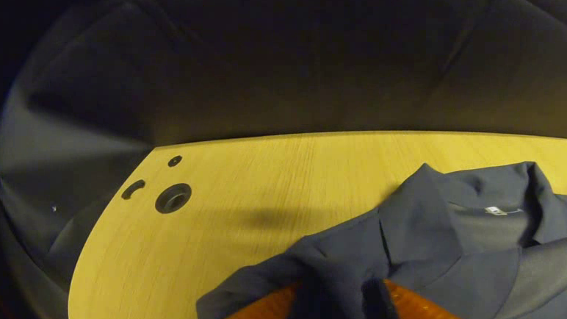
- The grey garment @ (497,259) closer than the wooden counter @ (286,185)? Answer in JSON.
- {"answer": true}
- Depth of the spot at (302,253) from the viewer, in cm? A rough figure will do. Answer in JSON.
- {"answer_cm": 16}
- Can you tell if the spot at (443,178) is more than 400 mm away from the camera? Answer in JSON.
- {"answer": false}
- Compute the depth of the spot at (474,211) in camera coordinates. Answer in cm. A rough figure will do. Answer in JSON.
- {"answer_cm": 15}
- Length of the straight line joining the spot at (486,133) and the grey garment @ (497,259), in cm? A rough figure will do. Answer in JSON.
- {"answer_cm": 25}
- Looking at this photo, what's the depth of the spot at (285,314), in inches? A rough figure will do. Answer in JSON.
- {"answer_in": 4}
